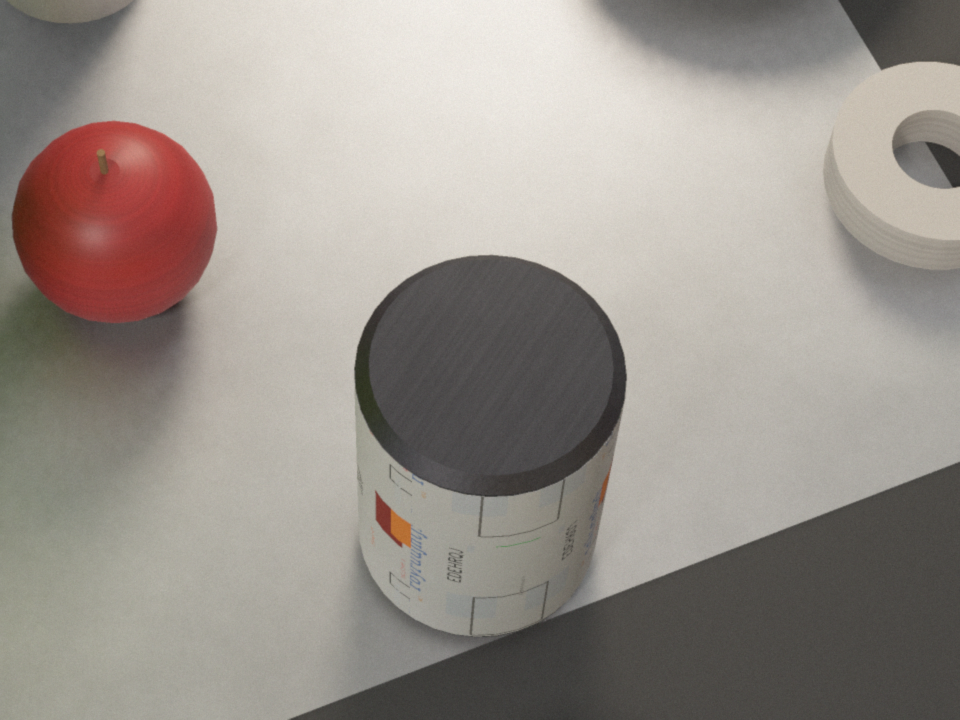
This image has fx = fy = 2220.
Depth estimate for the can at (484, 441), please. In inches, please. Number only.
23.1
I'd like the distance from the camera to the spot at pixel (614, 435). In inches, please. Number only.
23.7
Estimate the distance between the camera and the spot at pixel (225, 714). In inches, please. Number only.
26.1
how much further is the spot at pixel (766, 344) than the spot at pixel (558, 526) from the cam
In inches, please. Number only.
4.5
If I'm looking through this camera, how far away is the spot at pixel (509, 147), in inches? Number only.
30.0
Is the spot at pixel (935, 201) more than 40 in from where the picture was taken?
No
